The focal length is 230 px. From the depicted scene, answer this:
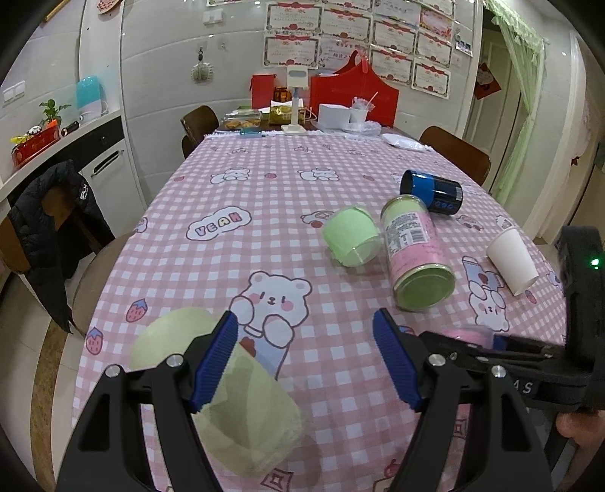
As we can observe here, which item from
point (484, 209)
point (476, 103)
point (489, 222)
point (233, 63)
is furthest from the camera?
point (476, 103)

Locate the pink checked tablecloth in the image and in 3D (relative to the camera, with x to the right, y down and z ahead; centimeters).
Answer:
(235, 265), at (-7.9, 1.4, 25.8)

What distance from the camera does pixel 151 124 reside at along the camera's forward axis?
964 millimetres

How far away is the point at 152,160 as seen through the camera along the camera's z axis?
3.657 feet

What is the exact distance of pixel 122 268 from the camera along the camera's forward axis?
23.4cm

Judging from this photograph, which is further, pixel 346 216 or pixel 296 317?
pixel 346 216

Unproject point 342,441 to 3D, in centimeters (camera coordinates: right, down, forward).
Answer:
(2.9, 14.4, 13.4)

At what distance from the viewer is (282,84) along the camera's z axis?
960 mm

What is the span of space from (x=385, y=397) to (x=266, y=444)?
119 mm

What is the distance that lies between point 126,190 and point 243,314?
138.8 centimetres

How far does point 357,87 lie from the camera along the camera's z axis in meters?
0.829

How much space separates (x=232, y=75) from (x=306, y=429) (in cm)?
132.7

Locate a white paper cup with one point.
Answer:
(512,261)

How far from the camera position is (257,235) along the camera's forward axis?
30.0cm

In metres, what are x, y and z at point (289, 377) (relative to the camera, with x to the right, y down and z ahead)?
(-0.012, 0.103, 0.173)

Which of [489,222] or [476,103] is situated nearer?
[489,222]

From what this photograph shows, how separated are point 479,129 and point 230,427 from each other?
2.609 m

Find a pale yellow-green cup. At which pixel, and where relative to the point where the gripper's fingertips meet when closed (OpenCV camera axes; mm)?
(242, 413), offset (-31, 47, -35)

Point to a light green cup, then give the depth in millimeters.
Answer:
(354, 237), 238 millimeters

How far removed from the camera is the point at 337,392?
0.165 m

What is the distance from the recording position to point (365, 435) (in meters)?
0.137
